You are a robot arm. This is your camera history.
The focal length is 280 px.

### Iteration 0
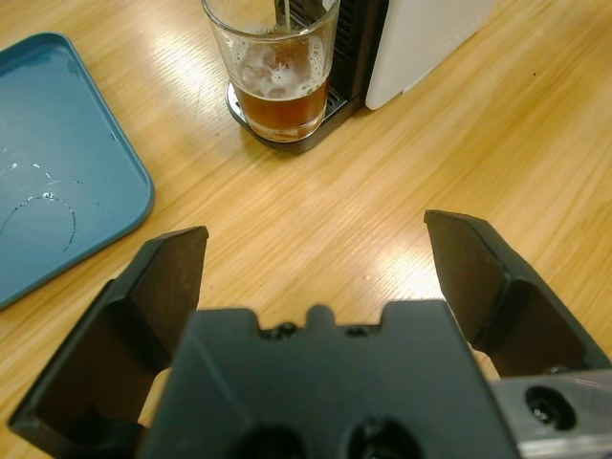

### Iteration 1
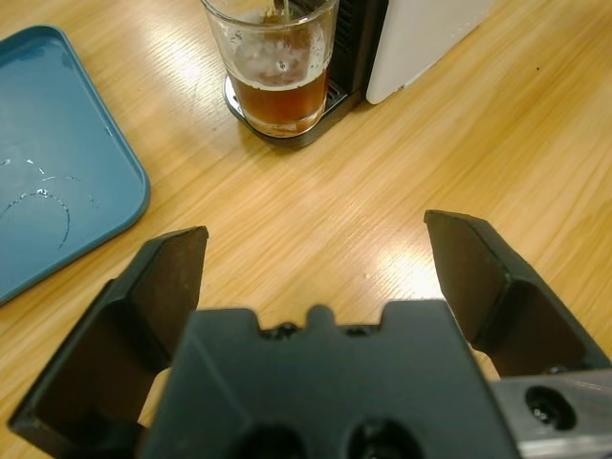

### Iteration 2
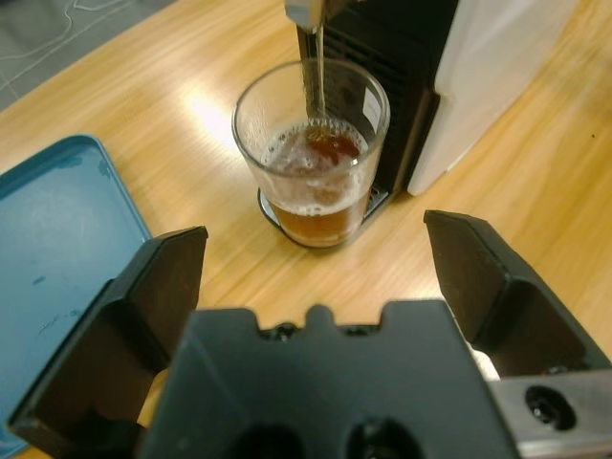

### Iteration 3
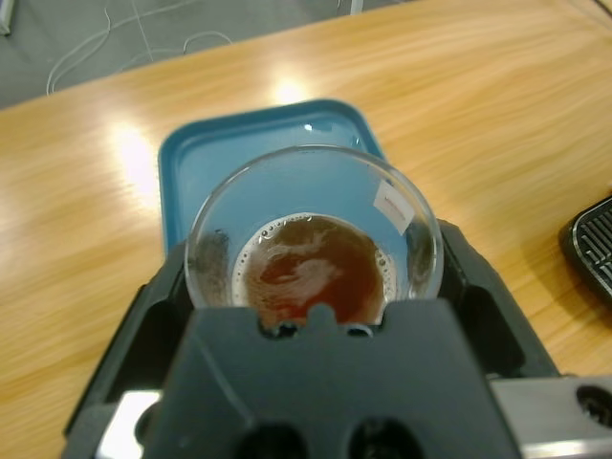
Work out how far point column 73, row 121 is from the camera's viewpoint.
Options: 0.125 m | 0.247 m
0.247 m

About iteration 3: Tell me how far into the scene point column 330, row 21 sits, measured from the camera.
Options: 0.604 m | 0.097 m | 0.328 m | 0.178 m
0.328 m

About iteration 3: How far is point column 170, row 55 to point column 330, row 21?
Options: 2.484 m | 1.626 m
1.626 m

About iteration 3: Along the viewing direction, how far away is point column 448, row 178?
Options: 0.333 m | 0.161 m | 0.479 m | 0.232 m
0.232 m

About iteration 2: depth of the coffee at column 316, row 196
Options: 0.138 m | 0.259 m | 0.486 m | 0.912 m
0.138 m

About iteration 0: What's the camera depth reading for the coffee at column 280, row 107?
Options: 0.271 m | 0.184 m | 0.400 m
0.184 m

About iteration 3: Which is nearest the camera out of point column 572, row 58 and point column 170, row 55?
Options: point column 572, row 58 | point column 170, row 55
point column 572, row 58

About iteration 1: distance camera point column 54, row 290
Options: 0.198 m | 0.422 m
0.198 m

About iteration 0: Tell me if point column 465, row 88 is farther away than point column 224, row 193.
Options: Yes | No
Yes

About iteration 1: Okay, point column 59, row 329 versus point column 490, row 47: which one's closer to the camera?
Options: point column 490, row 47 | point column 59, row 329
point column 59, row 329

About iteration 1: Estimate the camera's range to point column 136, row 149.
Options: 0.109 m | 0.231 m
0.231 m

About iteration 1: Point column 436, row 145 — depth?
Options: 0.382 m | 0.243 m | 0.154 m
0.243 m

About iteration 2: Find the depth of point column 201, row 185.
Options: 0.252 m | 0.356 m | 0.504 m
0.252 m

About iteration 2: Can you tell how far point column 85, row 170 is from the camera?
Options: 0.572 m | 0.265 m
0.265 m

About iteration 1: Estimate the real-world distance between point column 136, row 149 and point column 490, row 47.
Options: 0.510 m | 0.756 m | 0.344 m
0.344 m

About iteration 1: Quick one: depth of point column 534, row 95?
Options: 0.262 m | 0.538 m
0.262 m

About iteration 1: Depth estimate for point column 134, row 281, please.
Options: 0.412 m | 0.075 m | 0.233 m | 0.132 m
0.075 m

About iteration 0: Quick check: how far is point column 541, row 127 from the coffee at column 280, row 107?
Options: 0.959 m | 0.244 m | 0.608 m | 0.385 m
0.244 m

